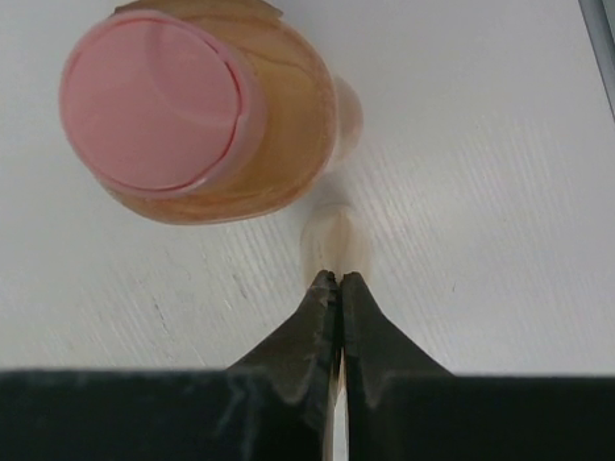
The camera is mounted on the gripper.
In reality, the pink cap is 1.3 inches wide.
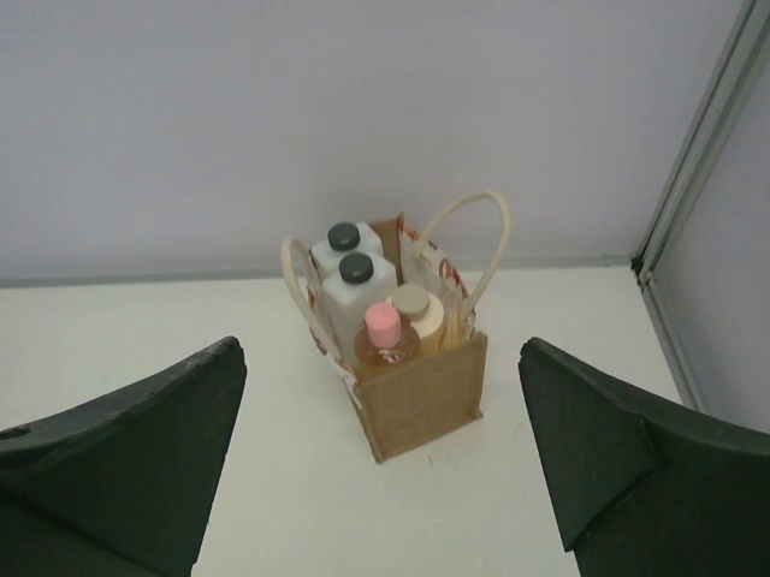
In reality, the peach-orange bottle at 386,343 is 2.2 inches wide.
